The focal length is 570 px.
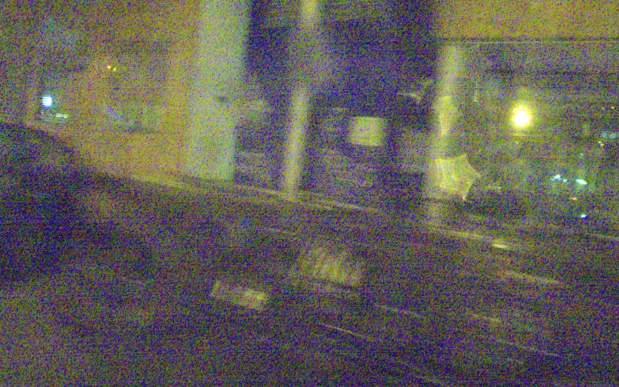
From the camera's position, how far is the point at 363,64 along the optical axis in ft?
42.5

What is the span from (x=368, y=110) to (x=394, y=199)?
2020mm

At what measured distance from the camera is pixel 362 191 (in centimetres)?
1288

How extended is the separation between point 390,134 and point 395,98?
2.60 ft

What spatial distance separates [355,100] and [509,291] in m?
9.11

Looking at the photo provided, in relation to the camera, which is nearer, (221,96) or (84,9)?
(221,96)

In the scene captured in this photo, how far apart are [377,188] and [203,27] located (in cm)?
659

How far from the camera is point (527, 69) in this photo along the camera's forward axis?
512 inches

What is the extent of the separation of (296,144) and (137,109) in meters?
7.43

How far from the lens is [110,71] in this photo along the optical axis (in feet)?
55.5

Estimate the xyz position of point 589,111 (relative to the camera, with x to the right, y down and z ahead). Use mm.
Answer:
(6107, -1733, 12453)

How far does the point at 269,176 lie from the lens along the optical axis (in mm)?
14976

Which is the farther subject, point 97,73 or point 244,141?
point 97,73

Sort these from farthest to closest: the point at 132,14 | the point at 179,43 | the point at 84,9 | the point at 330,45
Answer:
the point at 84,9 → the point at 132,14 → the point at 179,43 → the point at 330,45

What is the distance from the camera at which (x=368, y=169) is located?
1279 centimetres

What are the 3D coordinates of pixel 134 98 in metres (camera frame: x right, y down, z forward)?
(-5.00, -2.62, 16.33)

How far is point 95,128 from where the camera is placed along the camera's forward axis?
17.2m

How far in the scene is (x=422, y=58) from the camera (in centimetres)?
1310

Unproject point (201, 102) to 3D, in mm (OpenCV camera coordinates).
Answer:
(-2936, -2397, 15557)

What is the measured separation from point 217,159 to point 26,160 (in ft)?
34.9

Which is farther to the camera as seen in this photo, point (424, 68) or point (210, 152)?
point (210, 152)

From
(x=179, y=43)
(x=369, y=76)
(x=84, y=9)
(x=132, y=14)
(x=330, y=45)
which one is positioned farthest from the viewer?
(x=84, y=9)

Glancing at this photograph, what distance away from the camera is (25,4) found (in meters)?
3.34
